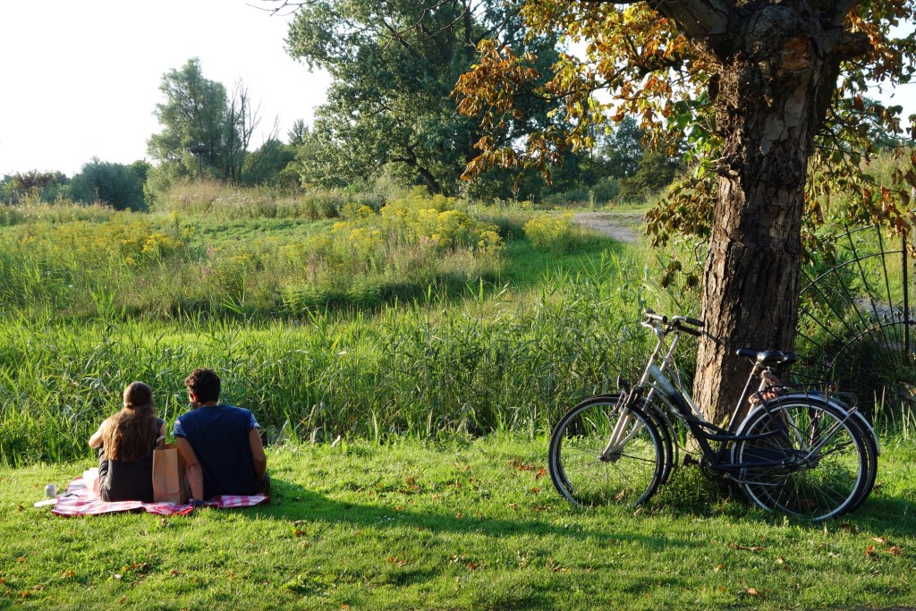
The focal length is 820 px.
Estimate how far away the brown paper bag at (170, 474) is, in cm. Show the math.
Opposite edges: (167, 444), (171, 502)
True size ≈ 38.8 cm
Size in the image = √((171 - 167)² + (502 - 444)²) = 58 px
Depth = focal length × true size / size in the image = 820 × 38.8 / 58 = 548.6 cm
